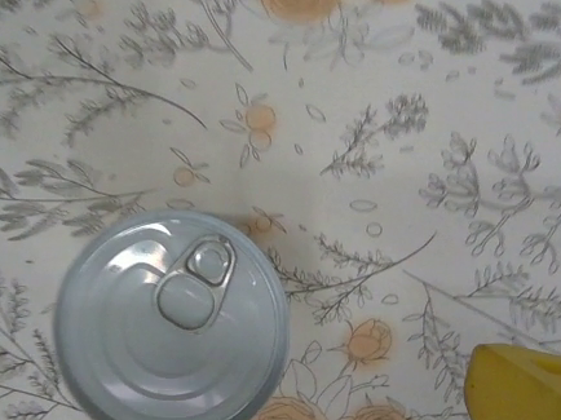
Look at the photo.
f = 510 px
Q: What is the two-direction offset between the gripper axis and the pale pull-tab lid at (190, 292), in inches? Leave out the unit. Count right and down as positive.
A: (-0.3, 1.1)
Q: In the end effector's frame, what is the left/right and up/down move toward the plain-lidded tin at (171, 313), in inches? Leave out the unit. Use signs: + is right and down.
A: (-0.5, 1.3)
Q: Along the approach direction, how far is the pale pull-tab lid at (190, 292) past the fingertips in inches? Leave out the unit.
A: 2.4
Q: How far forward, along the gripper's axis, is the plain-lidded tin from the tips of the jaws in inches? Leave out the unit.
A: 2.2
